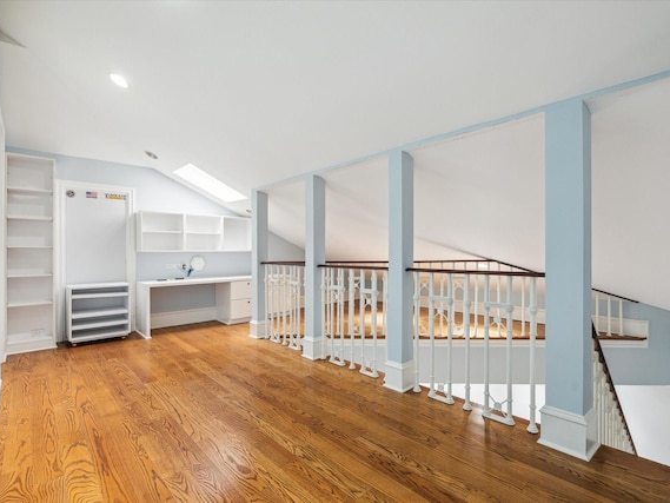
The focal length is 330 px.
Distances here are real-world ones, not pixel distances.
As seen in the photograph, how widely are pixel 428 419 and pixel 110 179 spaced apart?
513 centimetres

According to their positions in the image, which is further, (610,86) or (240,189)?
(240,189)

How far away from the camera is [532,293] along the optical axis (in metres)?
2.01

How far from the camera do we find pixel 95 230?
475 cm

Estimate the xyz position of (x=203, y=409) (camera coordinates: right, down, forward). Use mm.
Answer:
(-951, 1146, 2459)

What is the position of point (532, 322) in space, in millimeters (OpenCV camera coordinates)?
(1252, 446, 2042)

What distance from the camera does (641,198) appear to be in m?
2.06

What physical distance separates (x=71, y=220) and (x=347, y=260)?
422cm

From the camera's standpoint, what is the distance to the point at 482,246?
3.82 m

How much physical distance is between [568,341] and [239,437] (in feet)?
6.60

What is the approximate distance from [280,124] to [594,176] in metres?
2.45

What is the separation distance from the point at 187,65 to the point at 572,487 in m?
3.61

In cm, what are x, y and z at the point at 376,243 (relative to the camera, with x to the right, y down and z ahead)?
(61, -12, 484)

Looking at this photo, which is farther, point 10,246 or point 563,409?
point 10,246

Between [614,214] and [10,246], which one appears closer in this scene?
[614,214]

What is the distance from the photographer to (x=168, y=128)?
3753 mm

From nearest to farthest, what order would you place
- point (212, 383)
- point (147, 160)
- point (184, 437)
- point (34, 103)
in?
point (184, 437) < point (212, 383) < point (34, 103) < point (147, 160)

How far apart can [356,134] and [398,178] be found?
0.51 m

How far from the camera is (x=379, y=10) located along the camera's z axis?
1728 mm

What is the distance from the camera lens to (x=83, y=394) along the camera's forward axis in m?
2.81

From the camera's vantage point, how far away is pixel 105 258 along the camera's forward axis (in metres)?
4.81

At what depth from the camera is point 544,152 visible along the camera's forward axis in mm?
2059

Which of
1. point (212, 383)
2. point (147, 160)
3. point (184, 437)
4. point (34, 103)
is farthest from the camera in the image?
point (147, 160)
